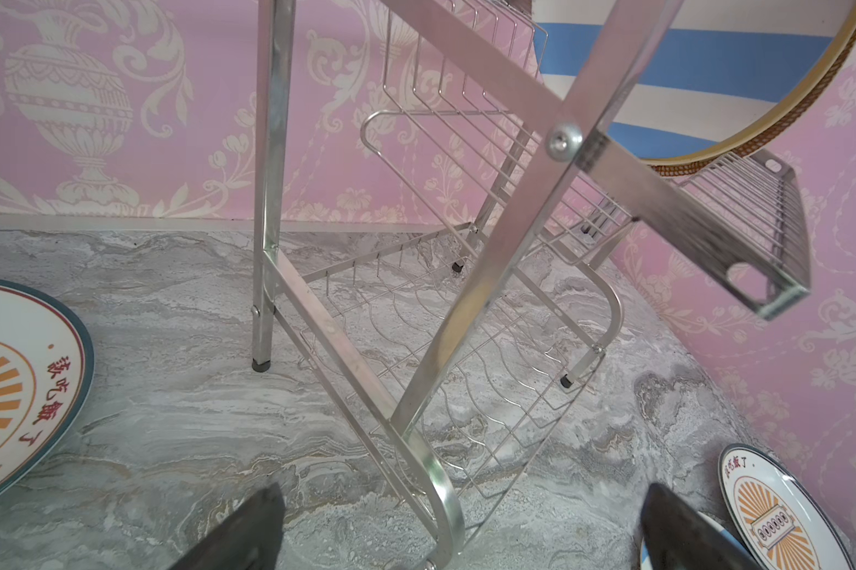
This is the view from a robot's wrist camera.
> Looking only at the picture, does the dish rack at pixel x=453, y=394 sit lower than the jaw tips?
no
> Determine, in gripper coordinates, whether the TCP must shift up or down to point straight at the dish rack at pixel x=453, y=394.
down
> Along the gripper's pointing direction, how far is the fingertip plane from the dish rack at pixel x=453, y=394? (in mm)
277
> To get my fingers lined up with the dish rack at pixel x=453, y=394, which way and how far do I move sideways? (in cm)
left: 1.1
